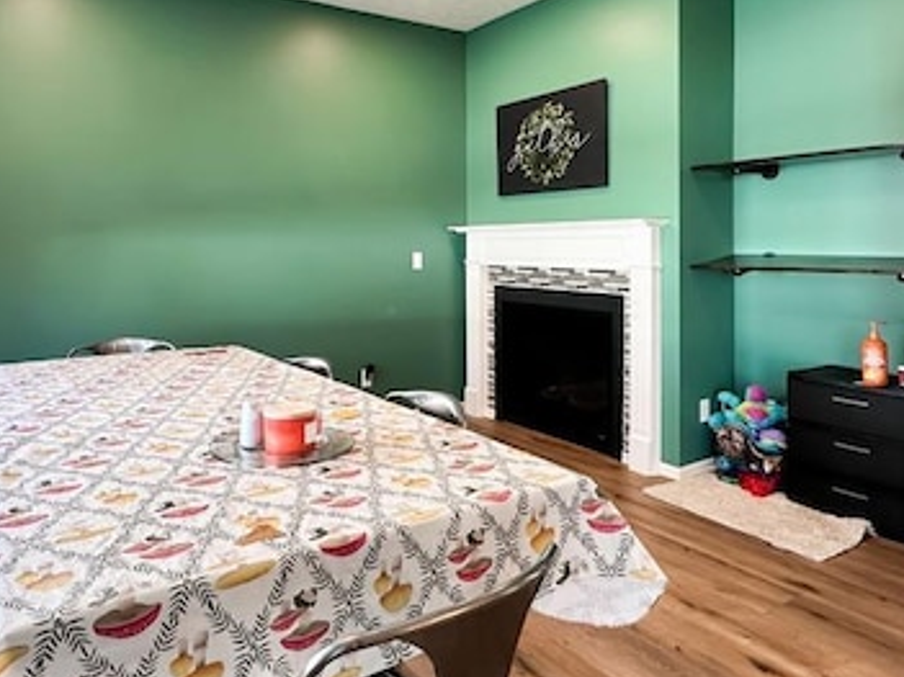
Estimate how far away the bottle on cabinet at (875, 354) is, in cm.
292.2
